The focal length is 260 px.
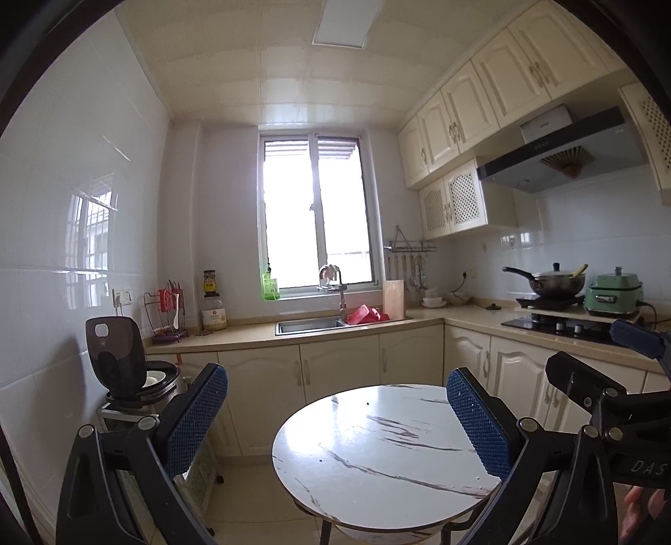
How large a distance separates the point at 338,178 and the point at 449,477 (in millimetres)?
2171

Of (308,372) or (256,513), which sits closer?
(256,513)

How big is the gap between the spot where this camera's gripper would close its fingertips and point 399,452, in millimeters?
342

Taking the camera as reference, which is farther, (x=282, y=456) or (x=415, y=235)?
(x=415, y=235)

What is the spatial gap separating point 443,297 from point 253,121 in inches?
82.69

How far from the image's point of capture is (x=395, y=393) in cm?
60.6

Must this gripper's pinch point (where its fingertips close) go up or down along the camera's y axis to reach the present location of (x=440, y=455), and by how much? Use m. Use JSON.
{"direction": "down", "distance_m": 0.222}

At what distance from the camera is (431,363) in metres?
1.549

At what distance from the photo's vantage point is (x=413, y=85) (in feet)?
4.641

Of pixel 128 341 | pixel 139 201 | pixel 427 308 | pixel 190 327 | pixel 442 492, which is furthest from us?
pixel 427 308

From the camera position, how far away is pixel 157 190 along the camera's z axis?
142.6cm

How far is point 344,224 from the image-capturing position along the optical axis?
82.21 inches

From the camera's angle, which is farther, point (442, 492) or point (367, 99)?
point (367, 99)

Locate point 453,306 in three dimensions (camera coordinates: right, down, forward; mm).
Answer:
(881, 97, 1851)

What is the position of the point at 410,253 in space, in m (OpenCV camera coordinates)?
(0.613, -0.328, 2.087)

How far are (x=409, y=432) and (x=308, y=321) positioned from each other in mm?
1393

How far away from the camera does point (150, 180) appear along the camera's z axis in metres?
1.299

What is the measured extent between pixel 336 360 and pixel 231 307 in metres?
0.847

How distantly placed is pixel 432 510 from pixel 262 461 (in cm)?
136.3

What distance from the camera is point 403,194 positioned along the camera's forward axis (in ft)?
6.779

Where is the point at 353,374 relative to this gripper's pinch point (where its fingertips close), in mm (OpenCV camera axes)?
(102, 410, 1300)

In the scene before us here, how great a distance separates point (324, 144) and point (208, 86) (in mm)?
1123

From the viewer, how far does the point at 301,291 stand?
1.925 m

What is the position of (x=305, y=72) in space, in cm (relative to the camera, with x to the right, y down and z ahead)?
(-19.1, -144.6, 129.4)

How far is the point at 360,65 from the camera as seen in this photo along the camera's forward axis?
124.4cm

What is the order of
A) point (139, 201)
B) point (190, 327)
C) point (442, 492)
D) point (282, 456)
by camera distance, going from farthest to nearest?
point (190, 327)
point (139, 201)
point (282, 456)
point (442, 492)

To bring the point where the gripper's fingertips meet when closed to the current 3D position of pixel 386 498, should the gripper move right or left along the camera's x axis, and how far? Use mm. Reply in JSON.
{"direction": "right", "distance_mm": 68}
